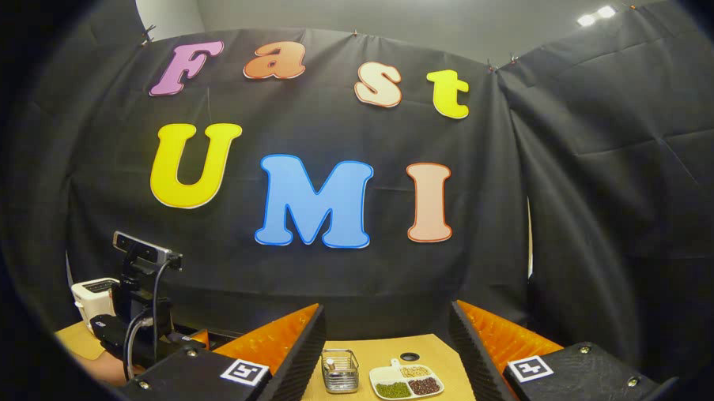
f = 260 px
What's the distance to point 565,234 from the camera position (meters)? Round it. Tell me briefly.
Answer:
Roughly 0.64 meters.
please estimate depth for point 542,320
Report lengths in meters. Round it. Answer in a sentence.
Answer:
It's 0.66 meters away.
Depth to point 347,226, please. Report lengths in meters. Round it. Answer in a sentence.
Answer:
I'd say 0.74 meters.
At what distance from the camera does point 191,71 appear (meters)? Round it. Answer in a sentence.
Answer:
Its depth is about 0.70 meters.
Given 2 meters, is point 547,57 nearer the camera than that? True or false?
Answer:
True.
Say the depth of point 474,41. Report lengths in meters. Round it. Tell me briefly.
Answer:
About 1.29 meters from the camera.
Estimate the camera's range to point 427,88. Report lengths in meters. Round it. Answer in a sentence.
Answer:
Point 427,88 sits about 0.93 meters away.
Tell me how far it is between point 542,320 and point 565,234. Report lengths in meters. Round it. Tell me briefly.
Answer:
Roughly 0.39 meters.
